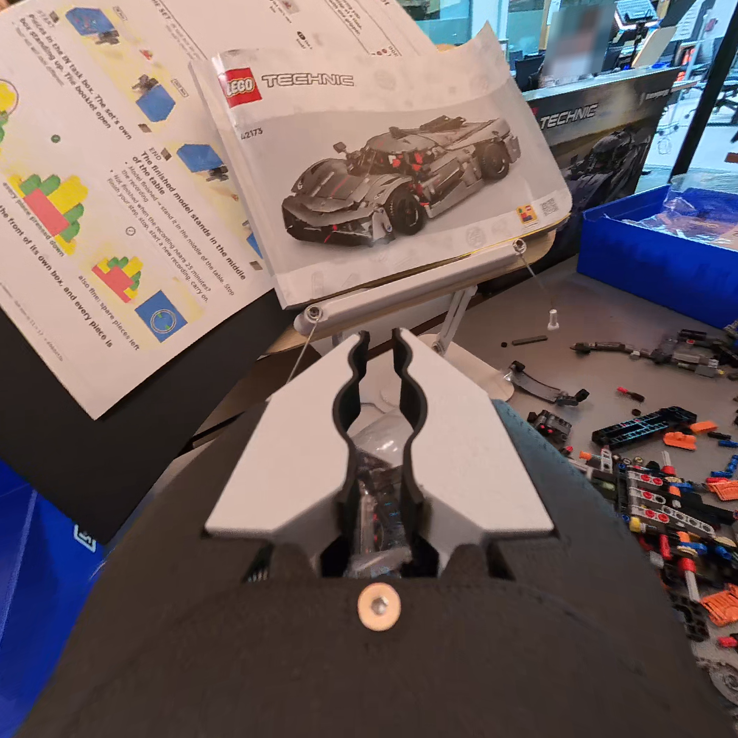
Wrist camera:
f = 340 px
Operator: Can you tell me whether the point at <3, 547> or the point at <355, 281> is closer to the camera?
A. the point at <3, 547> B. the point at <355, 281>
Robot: B.
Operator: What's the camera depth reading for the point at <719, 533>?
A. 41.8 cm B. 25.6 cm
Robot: B.
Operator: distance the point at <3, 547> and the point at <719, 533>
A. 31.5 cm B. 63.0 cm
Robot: B.
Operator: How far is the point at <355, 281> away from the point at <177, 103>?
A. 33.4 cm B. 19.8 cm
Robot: B.
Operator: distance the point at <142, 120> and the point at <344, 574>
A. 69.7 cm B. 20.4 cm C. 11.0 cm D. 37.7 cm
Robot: D.
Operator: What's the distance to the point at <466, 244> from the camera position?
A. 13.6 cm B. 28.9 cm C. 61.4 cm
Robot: B.
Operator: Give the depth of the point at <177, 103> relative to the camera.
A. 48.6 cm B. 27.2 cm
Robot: B.
